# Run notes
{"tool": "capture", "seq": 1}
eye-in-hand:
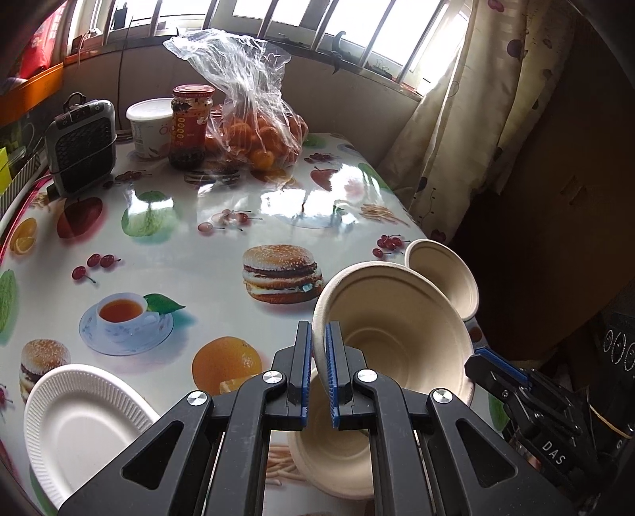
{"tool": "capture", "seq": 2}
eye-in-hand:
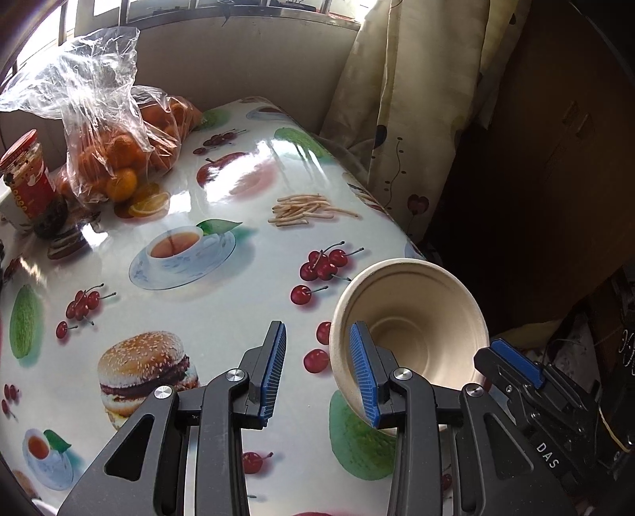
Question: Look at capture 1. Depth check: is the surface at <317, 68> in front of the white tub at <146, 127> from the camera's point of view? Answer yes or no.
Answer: no

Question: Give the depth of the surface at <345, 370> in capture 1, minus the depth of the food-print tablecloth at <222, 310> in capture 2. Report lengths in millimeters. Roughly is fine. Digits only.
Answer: -101

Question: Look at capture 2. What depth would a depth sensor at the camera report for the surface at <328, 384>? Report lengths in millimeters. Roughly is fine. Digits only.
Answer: 172

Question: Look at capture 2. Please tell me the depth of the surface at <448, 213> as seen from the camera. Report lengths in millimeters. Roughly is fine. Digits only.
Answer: 748

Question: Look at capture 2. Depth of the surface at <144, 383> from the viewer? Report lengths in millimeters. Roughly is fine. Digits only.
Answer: 137

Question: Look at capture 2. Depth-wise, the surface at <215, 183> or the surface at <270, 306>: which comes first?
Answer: surface at <270, 306>

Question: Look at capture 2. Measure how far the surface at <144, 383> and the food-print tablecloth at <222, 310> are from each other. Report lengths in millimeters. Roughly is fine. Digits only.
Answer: 91

